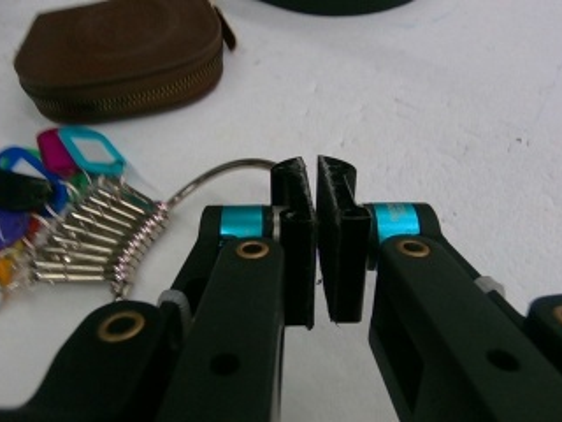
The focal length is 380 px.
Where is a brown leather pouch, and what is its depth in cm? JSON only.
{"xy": [120, 57], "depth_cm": 19.1}
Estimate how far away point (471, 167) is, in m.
0.173
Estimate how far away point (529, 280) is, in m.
0.142
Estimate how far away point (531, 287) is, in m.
0.141
